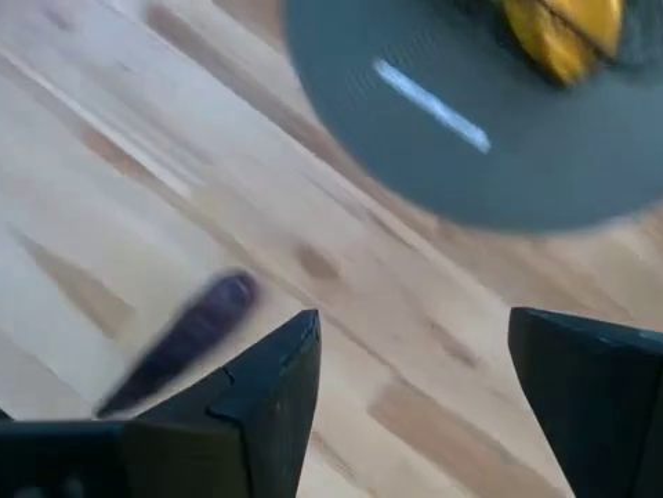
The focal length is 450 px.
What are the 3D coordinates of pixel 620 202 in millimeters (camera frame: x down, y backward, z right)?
(-35, -314, 217)

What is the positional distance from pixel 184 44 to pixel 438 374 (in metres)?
0.322

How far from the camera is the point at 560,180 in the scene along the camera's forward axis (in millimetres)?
320

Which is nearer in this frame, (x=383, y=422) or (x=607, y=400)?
(x=607, y=400)

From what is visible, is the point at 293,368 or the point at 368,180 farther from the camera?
the point at 368,180

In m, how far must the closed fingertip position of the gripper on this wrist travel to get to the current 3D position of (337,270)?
0.238

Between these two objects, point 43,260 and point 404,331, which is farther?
point 43,260

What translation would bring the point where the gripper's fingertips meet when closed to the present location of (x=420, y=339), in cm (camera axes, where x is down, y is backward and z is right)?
(5.1, -23.0, 4.8)

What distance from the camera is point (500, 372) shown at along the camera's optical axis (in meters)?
0.330

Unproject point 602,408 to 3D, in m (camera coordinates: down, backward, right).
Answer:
(0.025, -0.065, 0.042)

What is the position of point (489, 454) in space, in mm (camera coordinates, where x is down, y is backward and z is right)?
(158, -332, 122)

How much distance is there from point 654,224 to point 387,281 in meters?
0.206

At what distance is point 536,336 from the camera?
0.277 feet

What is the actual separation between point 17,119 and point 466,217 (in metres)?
0.363

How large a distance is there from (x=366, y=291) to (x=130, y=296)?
0.613 feet

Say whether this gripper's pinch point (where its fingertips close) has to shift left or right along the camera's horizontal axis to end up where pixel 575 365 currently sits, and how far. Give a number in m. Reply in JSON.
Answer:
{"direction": "right", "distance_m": 0.020}

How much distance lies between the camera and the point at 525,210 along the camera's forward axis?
324 millimetres

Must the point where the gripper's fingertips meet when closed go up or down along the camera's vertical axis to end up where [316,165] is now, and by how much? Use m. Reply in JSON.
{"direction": "up", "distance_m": 0.083}

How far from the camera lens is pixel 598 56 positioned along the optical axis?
0.295m

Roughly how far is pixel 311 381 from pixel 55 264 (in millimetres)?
355

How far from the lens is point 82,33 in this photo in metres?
0.369

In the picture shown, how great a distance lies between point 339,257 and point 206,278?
0.105 metres

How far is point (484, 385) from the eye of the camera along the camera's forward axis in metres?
0.332

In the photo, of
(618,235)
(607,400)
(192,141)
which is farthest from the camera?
(192,141)

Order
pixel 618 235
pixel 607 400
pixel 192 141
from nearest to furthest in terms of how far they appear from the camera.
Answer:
pixel 607 400 < pixel 618 235 < pixel 192 141

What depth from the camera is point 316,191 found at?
13.63 inches

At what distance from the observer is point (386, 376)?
1.121ft
